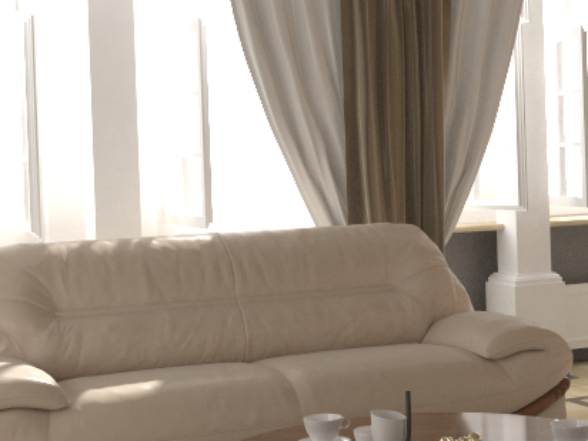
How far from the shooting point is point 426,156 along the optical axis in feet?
18.7

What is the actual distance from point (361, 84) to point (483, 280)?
1667 millimetres

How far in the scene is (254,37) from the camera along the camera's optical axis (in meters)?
5.44

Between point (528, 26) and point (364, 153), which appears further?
point (528, 26)

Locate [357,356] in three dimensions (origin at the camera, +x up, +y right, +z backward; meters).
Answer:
(-0.47, 0.22, -4.37)

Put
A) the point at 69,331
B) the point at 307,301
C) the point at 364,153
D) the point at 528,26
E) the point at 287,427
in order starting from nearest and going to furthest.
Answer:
1. the point at 287,427
2. the point at 69,331
3. the point at 307,301
4. the point at 364,153
5. the point at 528,26

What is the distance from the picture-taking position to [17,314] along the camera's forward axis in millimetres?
4332

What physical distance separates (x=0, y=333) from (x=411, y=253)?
1.57 meters

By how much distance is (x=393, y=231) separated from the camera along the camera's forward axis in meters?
5.02

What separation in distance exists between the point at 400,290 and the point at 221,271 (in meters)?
0.70

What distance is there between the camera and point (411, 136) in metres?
5.68

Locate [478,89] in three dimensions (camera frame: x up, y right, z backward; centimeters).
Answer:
(61, 86, -582)

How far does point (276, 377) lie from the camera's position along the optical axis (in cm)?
415

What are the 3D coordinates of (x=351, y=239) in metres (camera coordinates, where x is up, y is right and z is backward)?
(-0.07, 0.23, -4.92)

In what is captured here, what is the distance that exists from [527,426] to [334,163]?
2327mm

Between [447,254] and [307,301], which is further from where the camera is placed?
[447,254]

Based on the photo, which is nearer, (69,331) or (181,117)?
(69,331)

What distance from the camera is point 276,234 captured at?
16.0ft

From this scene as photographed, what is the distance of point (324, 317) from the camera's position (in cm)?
468

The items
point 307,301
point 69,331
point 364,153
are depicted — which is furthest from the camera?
point 364,153

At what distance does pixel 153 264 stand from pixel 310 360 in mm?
687

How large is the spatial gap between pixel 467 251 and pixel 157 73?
1870mm

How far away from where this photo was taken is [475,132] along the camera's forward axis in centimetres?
590
